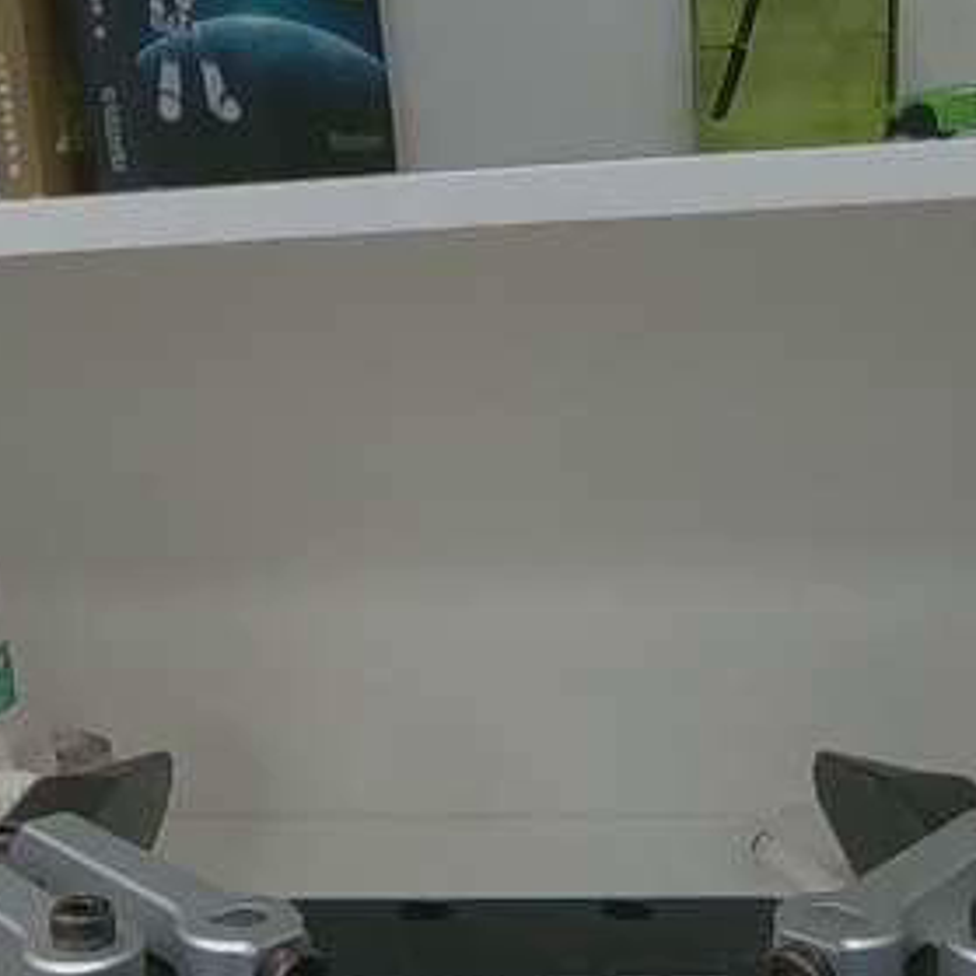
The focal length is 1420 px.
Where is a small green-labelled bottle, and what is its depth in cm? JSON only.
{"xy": [795, 8], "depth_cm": 62.1}
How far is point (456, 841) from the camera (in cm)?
74.5
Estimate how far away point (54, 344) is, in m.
0.733
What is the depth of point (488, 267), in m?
0.699
